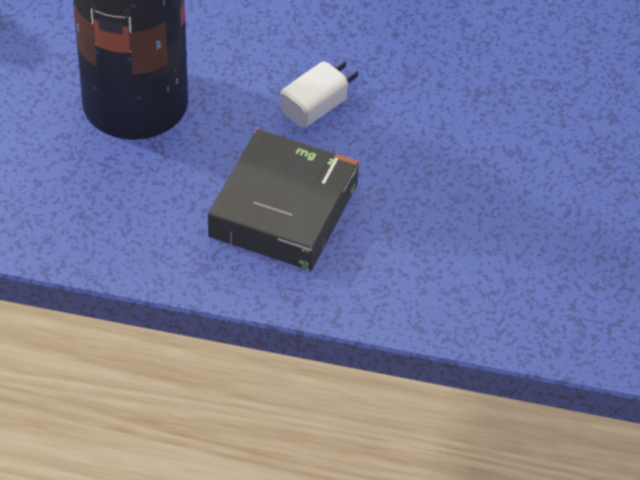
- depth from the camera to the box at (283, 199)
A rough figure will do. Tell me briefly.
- I'd say 1.6 m.
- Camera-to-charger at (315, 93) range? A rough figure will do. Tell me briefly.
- About 1.7 m from the camera.
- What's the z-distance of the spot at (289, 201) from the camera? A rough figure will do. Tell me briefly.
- Close to 1.6 m.
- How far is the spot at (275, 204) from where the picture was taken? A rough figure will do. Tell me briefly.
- It's 1.6 m away.
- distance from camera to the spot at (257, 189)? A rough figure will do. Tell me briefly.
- I'd say 1.6 m.
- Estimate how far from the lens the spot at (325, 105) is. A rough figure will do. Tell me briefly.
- It's roughly 1.7 m from the lens.
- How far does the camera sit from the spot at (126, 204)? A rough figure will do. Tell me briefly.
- Estimated at 1.6 m.
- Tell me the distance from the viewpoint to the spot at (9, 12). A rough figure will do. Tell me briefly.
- 1.7 m from the camera.
